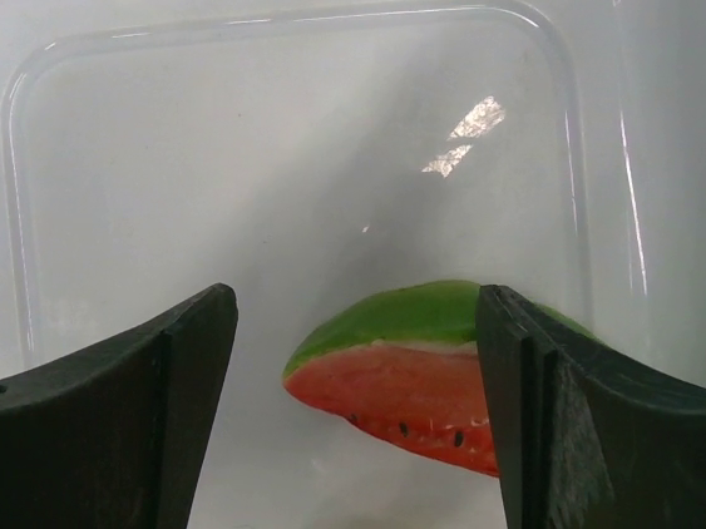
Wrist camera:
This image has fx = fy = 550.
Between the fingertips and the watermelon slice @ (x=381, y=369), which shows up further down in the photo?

The watermelon slice @ (x=381, y=369)

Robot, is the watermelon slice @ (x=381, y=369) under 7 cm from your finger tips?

Yes

